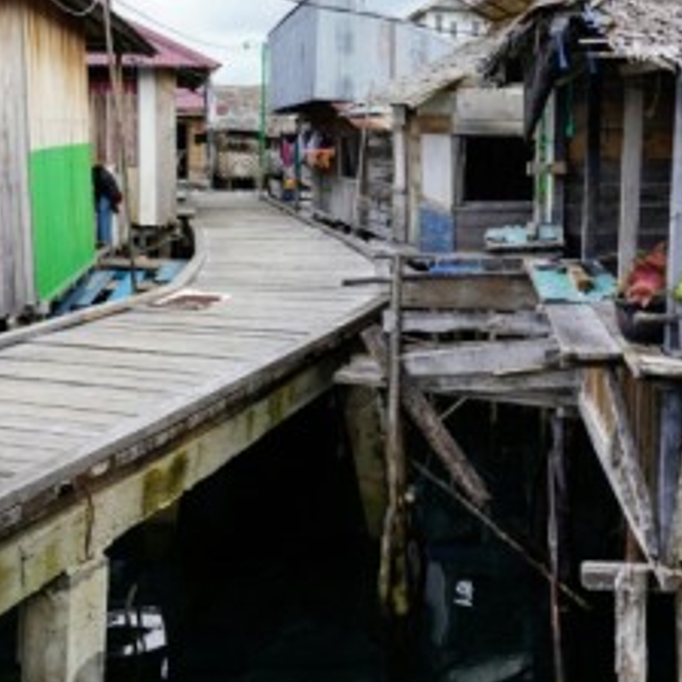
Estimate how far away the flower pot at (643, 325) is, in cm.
500.0
